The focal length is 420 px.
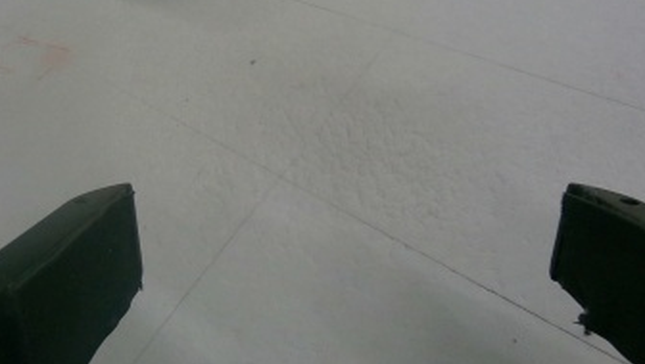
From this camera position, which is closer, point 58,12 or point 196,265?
point 196,265

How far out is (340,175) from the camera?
163 millimetres

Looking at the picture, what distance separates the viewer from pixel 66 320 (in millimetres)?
65

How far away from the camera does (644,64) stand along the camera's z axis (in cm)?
17.4

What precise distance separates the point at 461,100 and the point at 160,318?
5.65 inches

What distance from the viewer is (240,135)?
0.586 ft

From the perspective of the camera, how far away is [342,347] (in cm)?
13.2

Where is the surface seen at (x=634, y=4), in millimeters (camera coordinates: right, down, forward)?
(141, -81, 191)

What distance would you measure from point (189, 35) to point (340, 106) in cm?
9.7

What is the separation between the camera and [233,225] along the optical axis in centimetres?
15.7

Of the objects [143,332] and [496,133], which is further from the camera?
[496,133]

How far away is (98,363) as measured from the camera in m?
0.14

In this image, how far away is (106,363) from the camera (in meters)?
0.14

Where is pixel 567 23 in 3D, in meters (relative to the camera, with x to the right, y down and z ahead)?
(0.111, -0.072, 0.190)

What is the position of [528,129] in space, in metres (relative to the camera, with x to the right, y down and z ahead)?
(0.080, -0.021, 0.165)

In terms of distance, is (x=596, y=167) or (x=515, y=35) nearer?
(x=596, y=167)

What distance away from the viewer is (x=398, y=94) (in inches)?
7.08

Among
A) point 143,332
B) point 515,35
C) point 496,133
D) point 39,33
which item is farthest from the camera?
point 39,33

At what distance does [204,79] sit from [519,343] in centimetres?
16.7

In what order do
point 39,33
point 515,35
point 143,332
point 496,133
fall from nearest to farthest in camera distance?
point 143,332 → point 496,133 → point 515,35 → point 39,33

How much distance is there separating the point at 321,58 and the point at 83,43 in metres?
0.14

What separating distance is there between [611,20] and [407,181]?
12.5 cm

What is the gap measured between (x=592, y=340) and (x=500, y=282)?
29mm
